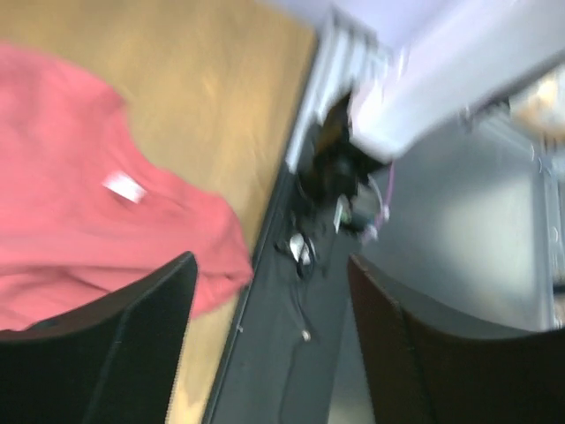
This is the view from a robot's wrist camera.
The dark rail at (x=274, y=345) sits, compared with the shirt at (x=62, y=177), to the right in the photo.
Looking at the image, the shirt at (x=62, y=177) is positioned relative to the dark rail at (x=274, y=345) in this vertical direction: up.
